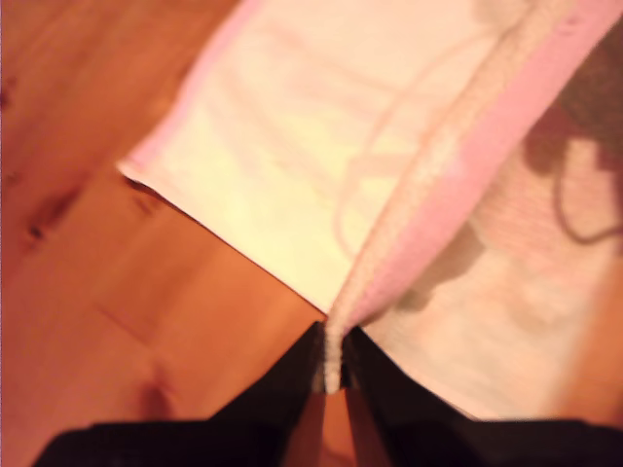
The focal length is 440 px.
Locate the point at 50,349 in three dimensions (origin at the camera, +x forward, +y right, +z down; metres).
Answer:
(0.260, -0.159, 0.063)

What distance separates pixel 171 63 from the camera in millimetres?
290

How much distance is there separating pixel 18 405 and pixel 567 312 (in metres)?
0.315

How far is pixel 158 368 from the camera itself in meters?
0.253

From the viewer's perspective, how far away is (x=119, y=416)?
250 millimetres

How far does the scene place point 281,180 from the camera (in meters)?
0.270

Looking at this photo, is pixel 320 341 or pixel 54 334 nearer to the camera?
pixel 320 341

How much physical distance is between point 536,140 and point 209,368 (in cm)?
23.4

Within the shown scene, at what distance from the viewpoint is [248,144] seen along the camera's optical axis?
0.906 feet

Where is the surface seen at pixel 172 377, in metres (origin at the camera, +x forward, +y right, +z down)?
(0.252, -0.085, 0.077)

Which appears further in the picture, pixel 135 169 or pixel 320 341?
pixel 135 169

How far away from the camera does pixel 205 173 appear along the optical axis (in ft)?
0.899

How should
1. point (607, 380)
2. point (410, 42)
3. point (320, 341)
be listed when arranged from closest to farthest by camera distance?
point (320, 341) → point (607, 380) → point (410, 42)

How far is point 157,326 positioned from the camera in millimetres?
258

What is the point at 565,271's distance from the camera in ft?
0.817

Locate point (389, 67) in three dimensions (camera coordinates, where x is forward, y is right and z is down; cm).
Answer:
(28.0, 4.3, -11.1)

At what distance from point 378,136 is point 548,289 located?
13.2 centimetres

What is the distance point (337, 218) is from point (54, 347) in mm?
183

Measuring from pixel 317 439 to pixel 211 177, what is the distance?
196mm

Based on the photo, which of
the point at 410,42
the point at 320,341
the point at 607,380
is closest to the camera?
the point at 320,341

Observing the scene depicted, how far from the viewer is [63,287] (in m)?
0.266

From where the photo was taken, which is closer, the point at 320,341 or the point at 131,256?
the point at 320,341

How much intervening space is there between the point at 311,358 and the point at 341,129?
0.196 meters
